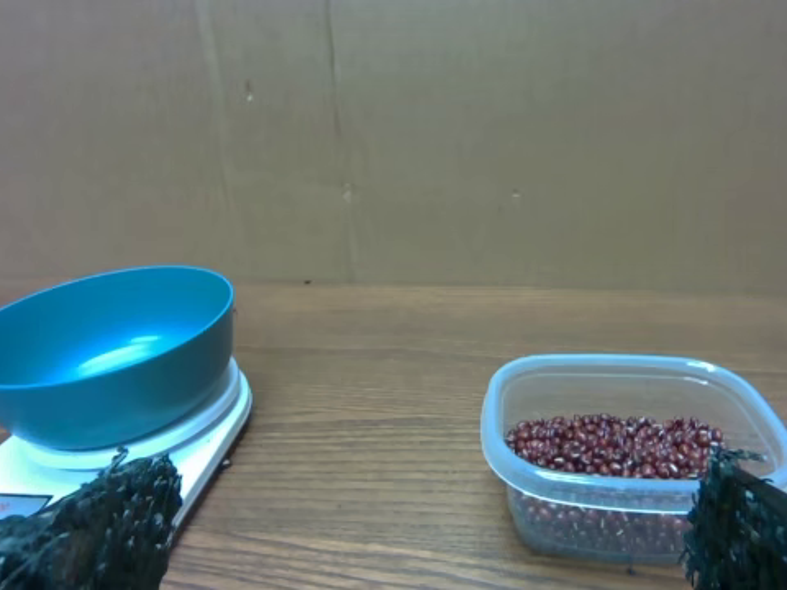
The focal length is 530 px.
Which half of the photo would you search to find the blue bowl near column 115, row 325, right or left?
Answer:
left
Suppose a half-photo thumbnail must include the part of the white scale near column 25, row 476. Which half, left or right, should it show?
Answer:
left
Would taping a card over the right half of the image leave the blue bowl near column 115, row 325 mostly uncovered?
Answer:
yes
